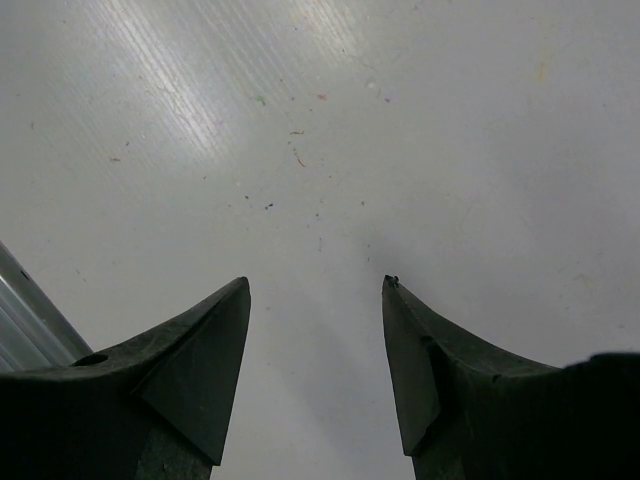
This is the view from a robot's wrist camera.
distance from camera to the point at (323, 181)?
26.3 centimetres
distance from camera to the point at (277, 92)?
25.0 centimetres
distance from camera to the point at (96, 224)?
27.6 centimetres
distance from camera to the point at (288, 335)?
29.1 centimetres
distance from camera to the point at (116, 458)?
6.3 centimetres
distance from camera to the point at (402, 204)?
26.4 centimetres
